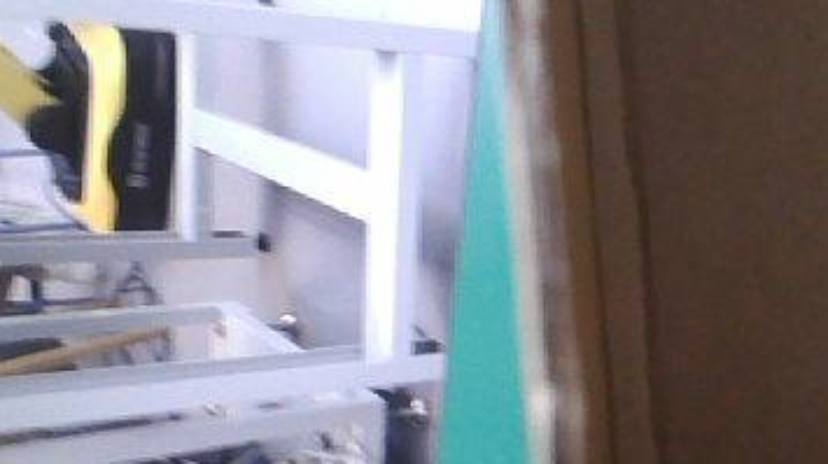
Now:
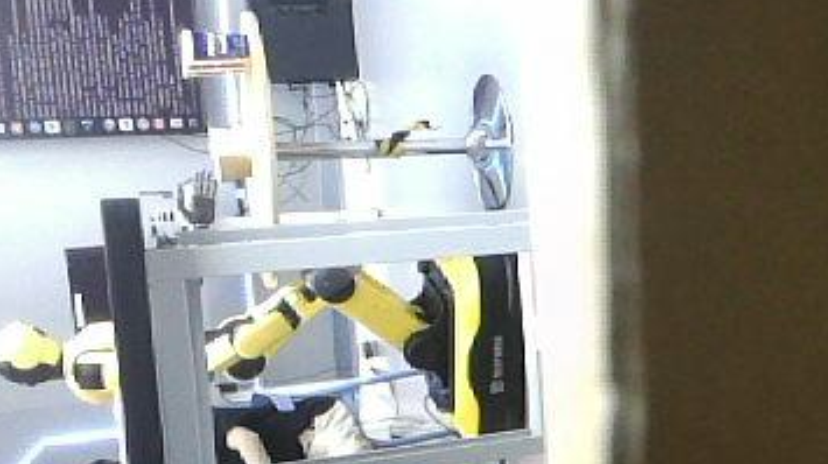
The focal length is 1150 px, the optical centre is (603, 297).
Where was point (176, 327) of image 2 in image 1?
out of view
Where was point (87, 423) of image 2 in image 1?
out of view
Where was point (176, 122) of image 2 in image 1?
out of view
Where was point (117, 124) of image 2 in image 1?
out of view
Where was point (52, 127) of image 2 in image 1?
out of view
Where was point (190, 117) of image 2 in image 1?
out of view
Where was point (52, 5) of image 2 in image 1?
out of view
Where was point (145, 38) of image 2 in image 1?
out of view
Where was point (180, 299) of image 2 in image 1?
out of view
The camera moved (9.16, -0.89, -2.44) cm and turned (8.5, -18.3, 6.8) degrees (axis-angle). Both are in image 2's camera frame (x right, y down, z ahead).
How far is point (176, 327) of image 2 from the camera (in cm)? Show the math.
Match in image 1: out of view, so can't triangulate
Depth ≈ 204.1 cm
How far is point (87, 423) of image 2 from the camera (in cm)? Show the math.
Match in image 1: out of view, so can't triangulate
Depth ≈ 452.2 cm
